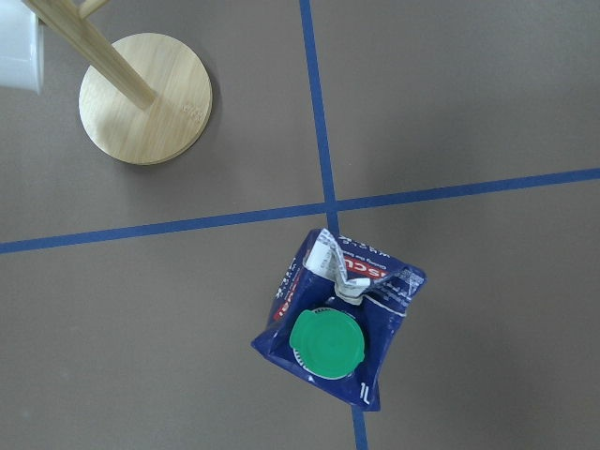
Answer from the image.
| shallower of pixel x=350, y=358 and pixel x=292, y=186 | pixel x=350, y=358 |
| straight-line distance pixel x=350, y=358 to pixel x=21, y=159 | 39 cm |
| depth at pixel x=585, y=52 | 41 cm |
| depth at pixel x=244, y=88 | 42 cm |
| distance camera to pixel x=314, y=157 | 41 cm |
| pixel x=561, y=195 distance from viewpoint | 40 cm |
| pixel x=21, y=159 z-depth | 43 cm |
